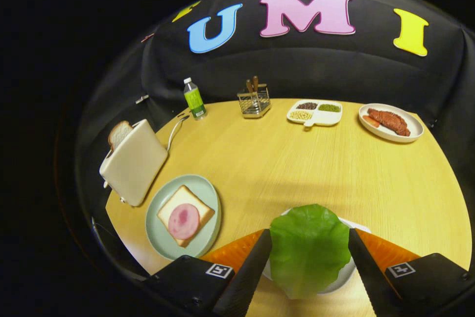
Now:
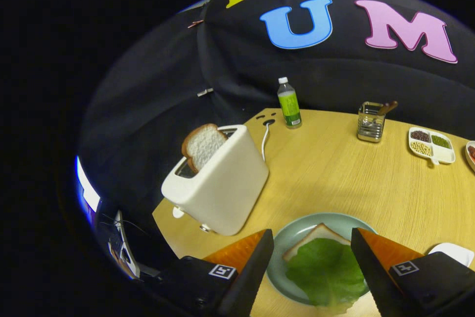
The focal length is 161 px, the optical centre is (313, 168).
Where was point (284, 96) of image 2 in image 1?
[188, 93]
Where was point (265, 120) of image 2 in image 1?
[182, 117]
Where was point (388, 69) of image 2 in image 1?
[280, 52]
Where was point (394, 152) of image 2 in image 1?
[271, 123]
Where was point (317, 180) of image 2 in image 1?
[196, 155]
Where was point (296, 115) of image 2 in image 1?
[199, 107]
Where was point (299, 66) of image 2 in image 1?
[209, 66]
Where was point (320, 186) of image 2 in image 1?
[197, 159]
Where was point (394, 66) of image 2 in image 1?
[288, 49]
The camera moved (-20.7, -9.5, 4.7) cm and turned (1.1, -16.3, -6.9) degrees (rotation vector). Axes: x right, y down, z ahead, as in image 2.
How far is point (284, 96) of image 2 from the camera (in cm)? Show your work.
In image 1: (188, 93)
Lens distortion: too large to triangulate
Estimated depth ≈ 48.0 cm
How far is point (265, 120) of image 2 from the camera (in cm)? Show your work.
In image 1: (182, 117)
Lens distortion: too large to triangulate
Estimated depth ≈ 68.6 cm
